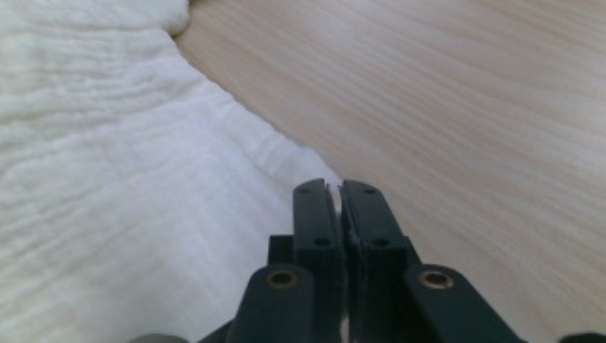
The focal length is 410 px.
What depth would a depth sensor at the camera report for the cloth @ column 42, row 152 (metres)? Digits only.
0.135
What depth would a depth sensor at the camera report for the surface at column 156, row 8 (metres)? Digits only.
0.210
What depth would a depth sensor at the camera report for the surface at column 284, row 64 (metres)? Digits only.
0.206
